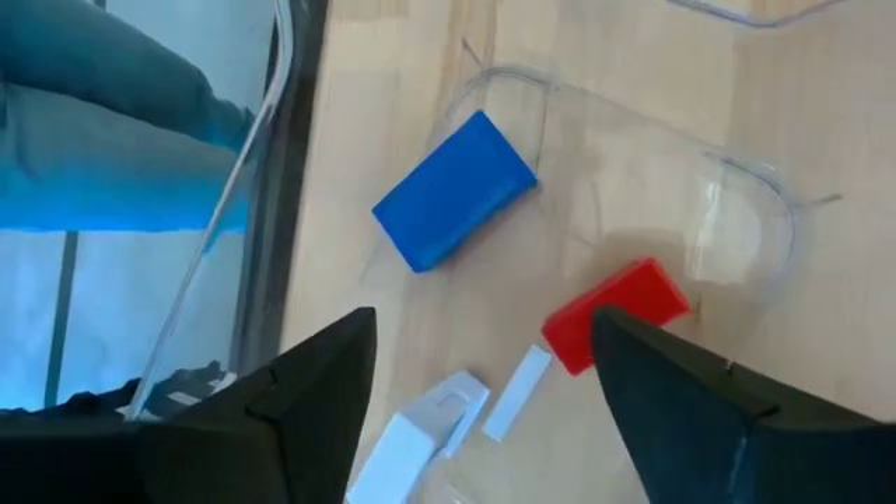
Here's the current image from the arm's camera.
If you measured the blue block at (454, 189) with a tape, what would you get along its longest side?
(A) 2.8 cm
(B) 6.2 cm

B

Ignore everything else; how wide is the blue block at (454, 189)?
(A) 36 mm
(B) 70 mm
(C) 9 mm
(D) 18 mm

A

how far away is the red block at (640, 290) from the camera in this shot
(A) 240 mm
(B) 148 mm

B

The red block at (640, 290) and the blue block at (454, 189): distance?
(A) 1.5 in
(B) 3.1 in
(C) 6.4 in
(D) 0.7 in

B

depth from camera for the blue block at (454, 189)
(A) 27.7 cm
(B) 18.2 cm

B

